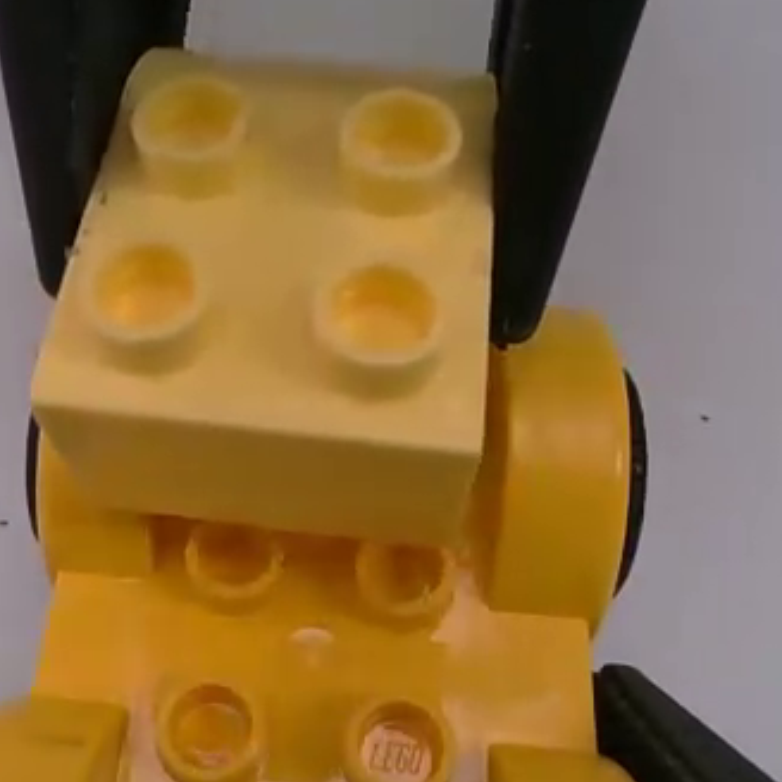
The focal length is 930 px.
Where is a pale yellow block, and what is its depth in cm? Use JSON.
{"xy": [263, 358], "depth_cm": 6.7}
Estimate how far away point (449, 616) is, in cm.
8.8
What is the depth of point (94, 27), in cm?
7.1
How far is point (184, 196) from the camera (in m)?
0.073
